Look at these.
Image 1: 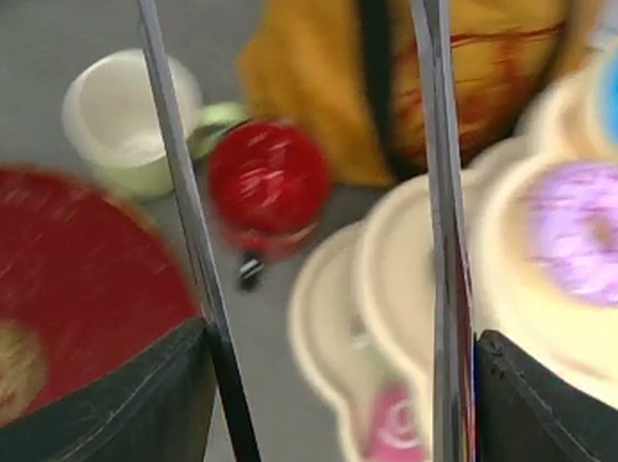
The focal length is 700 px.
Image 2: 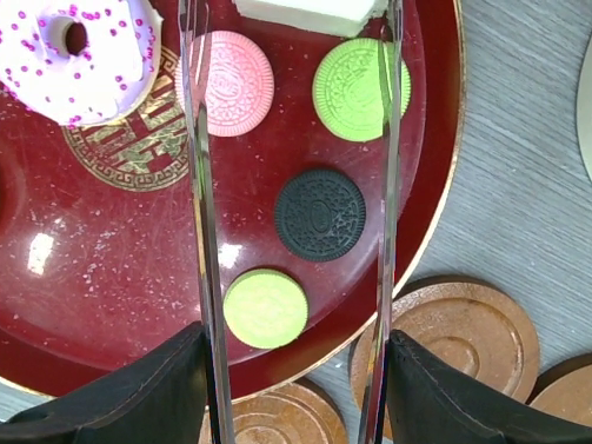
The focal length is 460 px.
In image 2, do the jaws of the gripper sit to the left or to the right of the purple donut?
right
